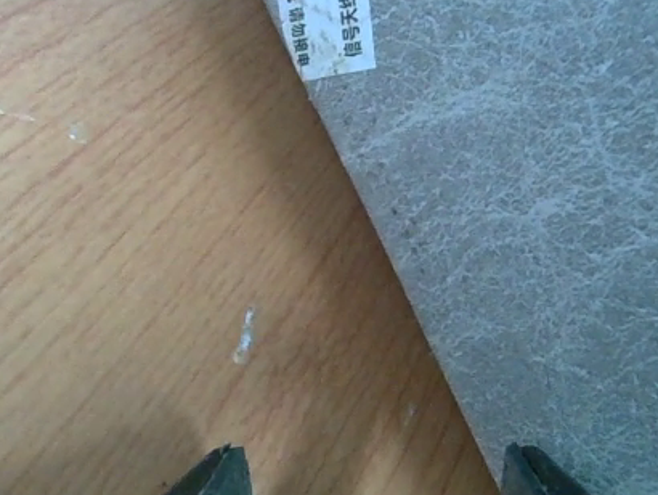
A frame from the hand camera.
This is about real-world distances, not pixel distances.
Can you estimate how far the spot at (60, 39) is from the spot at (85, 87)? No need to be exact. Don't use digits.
one centimetre
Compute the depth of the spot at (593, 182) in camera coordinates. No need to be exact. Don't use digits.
eight centimetres
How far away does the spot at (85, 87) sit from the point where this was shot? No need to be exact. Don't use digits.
eleven centimetres
